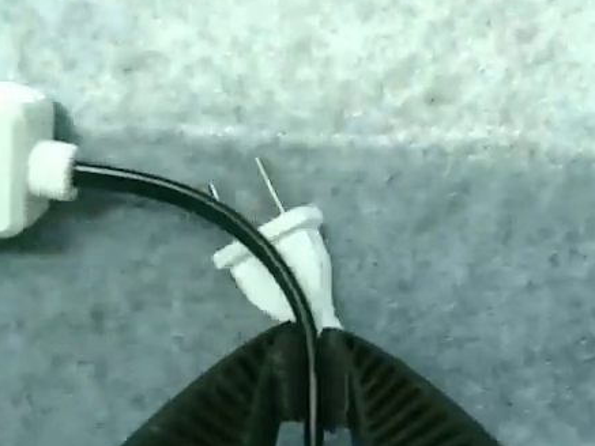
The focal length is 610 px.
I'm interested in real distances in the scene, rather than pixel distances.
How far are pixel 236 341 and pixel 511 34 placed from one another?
10.0 cm

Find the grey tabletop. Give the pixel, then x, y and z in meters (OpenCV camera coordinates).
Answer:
(561, 61), at (0.063, -0.039, 0.142)

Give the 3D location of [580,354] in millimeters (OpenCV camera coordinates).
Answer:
(77, 36, 161)

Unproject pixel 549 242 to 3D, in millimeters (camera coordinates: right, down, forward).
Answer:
(65, 5, 153)

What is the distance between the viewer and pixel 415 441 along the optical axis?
0.307 feet

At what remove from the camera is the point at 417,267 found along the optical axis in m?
0.154

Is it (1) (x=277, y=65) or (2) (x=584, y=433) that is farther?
(2) (x=584, y=433)

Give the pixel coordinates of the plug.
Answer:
[304,254]

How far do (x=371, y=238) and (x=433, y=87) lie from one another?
0.040 m

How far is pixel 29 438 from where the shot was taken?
0.161 m

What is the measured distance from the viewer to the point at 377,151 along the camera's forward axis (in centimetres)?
14.7

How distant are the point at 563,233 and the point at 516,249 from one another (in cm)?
1.3

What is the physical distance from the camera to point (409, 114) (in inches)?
5.69

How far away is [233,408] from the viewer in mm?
102

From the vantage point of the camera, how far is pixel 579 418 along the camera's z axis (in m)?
0.165

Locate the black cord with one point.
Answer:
(168,191)

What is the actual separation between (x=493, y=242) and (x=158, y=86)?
0.089m

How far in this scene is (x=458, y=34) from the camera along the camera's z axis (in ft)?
0.459

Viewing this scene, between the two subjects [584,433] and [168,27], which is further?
[584,433]
